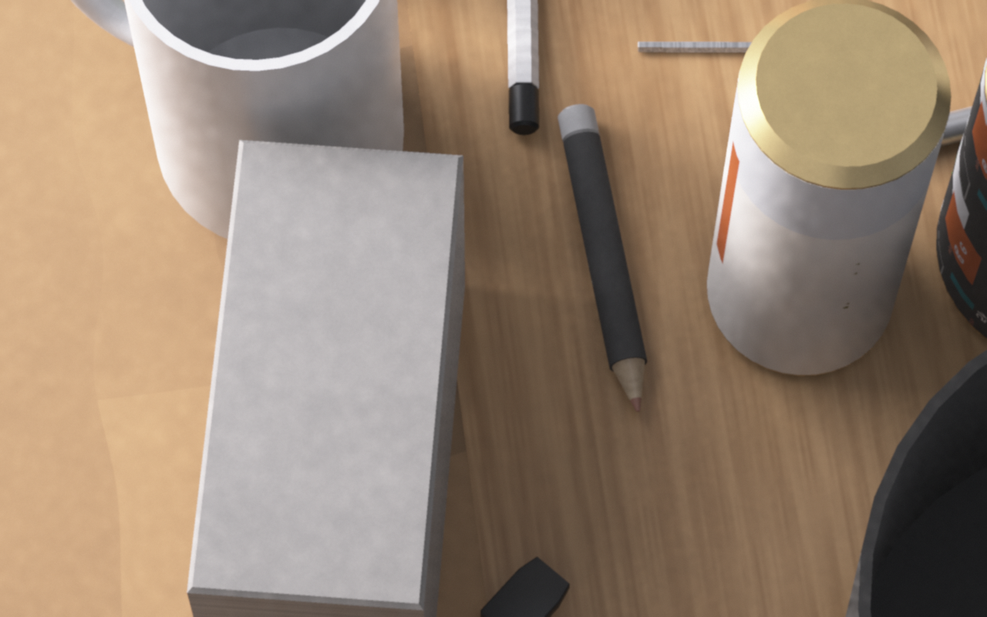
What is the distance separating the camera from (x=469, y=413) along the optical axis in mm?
942

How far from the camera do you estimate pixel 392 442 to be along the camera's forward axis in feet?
2.771

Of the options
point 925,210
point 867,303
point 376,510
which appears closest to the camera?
point 376,510

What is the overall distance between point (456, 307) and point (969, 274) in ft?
0.471

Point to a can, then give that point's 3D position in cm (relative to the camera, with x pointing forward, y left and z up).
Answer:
(824, 183), at (82.6, -8.1, 3.1)

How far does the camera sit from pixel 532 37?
38.55 inches

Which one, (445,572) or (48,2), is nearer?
(445,572)

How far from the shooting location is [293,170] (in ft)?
2.866

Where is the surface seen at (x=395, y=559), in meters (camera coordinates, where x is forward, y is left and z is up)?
(0.833, 0.024, -0.062)

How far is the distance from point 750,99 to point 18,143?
246mm

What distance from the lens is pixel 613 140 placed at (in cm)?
97.5

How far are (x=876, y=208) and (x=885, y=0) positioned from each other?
0.167m

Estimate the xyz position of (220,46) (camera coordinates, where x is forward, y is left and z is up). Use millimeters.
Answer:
(982, 80, 76)

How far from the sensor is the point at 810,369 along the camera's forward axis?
3.075ft

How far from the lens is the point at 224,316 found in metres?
0.858

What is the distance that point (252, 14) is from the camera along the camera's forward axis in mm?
974

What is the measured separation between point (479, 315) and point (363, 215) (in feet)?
0.307

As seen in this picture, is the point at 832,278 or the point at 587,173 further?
the point at 587,173
